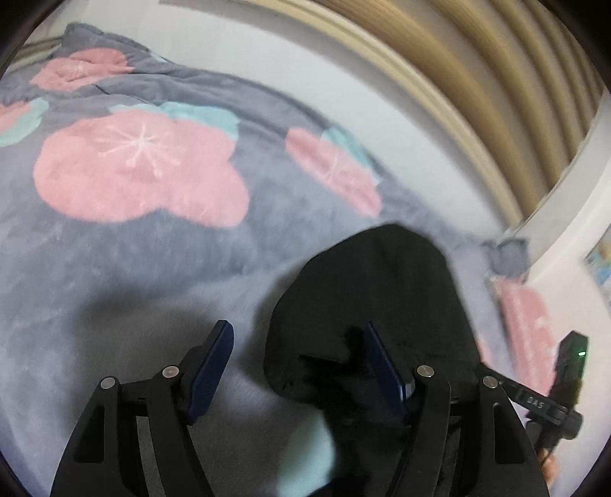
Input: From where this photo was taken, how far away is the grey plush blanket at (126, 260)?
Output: That's 12 centimetres.
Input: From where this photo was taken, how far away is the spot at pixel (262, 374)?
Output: That's 13 centimetres.
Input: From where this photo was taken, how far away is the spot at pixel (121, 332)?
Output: That's 10 centimetres.
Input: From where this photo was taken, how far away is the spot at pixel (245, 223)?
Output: That's 21 centimetres.
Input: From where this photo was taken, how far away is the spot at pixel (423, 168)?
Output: That's 57 centimetres.
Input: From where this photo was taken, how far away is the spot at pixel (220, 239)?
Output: That's 18 centimetres.
